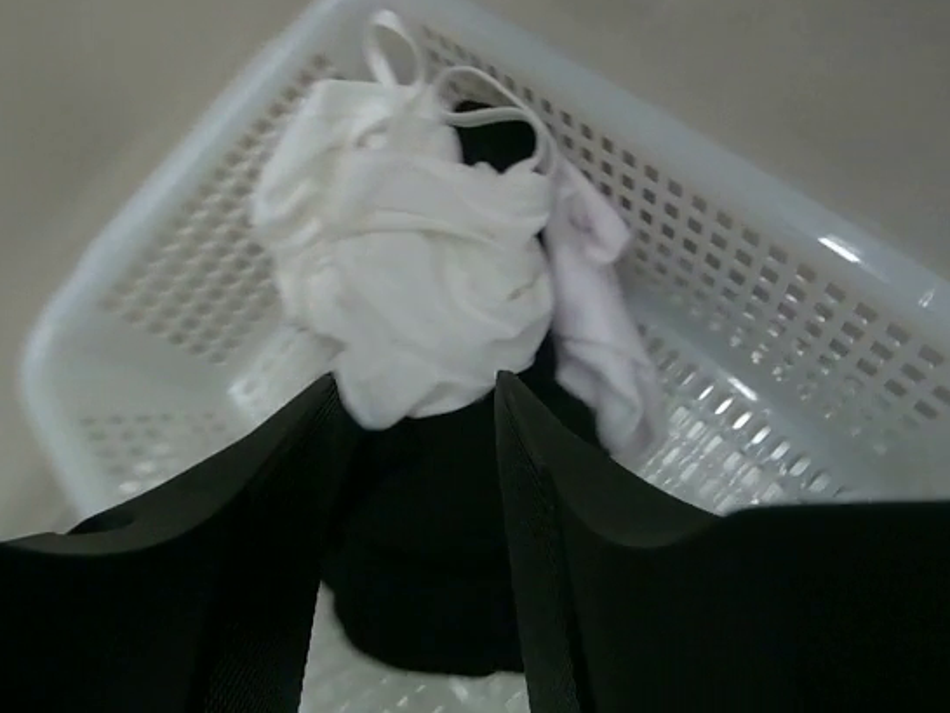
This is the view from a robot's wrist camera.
Operator: What is the depth gap between the gripper fingertips and the basket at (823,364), along the approach direction only? No need to be exact.
Robot: 6 centimeters
Operator: how much to nudge the hand left or right for the basket
No need to be exact.
Robot: right: 14 centimeters
